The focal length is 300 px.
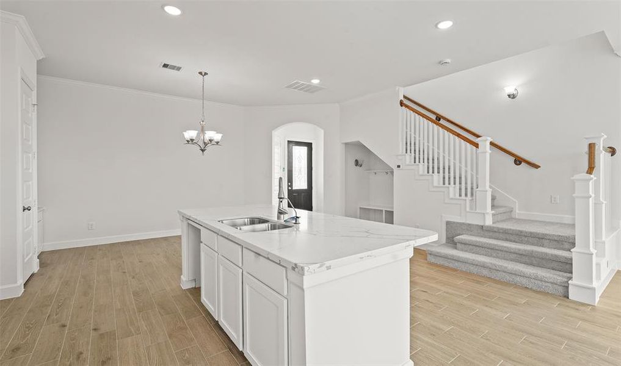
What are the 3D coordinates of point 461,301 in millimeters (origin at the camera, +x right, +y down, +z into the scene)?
(1436, 1130, 2840)

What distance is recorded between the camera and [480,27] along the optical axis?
3039 mm

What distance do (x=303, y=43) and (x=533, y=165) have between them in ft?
12.6

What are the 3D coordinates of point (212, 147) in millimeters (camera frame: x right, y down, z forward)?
(-2050, -745, 6223)

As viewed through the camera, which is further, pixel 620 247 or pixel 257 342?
pixel 620 247

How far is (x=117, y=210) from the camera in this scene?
17.3 feet

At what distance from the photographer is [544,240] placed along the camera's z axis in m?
3.53

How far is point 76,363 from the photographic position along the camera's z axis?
6.38 feet

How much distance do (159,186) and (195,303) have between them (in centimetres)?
351

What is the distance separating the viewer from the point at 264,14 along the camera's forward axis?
2816 millimetres

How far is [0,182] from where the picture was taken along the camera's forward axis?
2924 mm

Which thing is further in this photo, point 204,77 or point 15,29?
point 204,77

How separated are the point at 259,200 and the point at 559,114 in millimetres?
5451

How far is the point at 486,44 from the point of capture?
345cm

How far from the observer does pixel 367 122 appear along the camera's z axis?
18.9 feet

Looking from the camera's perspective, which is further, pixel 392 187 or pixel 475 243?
pixel 392 187

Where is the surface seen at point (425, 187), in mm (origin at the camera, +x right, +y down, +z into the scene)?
(1858, 74, 4828)

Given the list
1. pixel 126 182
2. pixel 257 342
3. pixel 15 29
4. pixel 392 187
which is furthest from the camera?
pixel 392 187

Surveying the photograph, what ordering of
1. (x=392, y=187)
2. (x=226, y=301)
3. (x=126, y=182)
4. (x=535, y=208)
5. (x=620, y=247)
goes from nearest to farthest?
(x=226, y=301)
(x=620, y=247)
(x=535, y=208)
(x=126, y=182)
(x=392, y=187)

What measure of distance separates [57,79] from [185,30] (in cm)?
313

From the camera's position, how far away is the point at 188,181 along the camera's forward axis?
235 inches

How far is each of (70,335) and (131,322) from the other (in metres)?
0.40

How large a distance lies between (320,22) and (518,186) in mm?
3999
